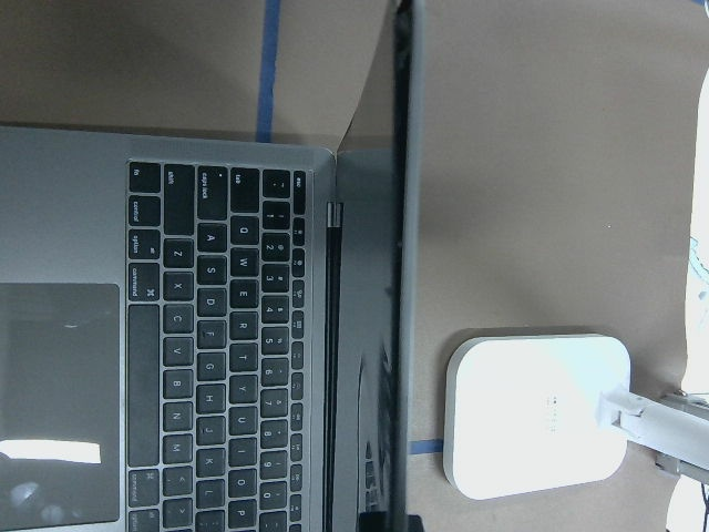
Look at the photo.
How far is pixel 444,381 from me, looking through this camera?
38.9 cm
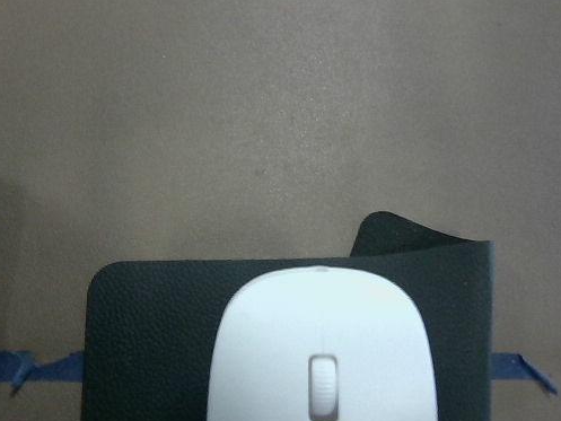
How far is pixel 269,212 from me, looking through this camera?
20.6 cm
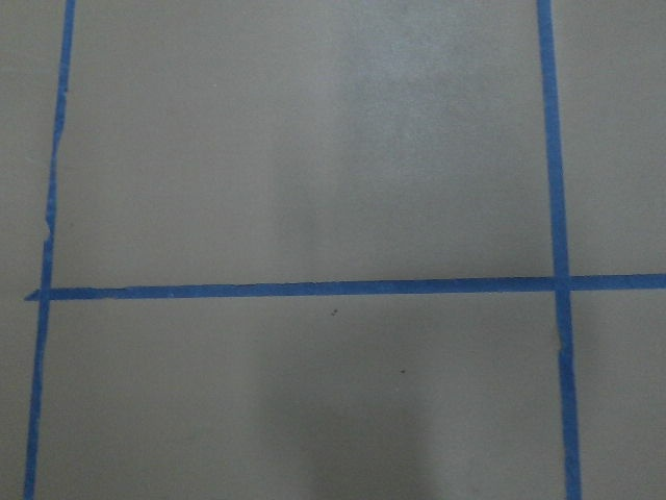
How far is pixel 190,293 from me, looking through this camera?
37.6 cm
